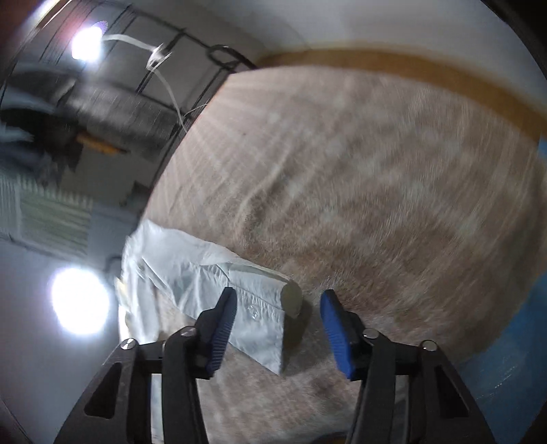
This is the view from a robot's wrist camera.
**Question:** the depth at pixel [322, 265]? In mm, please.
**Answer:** Maybe 129 mm.

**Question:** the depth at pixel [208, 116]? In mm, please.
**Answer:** Maybe 364 mm.

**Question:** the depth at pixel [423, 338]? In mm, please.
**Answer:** Maybe 77 mm.

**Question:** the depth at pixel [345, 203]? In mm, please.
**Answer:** Maybe 127 mm.

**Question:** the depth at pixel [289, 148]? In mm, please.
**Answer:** Maybe 173 mm.

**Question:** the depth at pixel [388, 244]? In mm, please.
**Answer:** Maybe 103 mm.

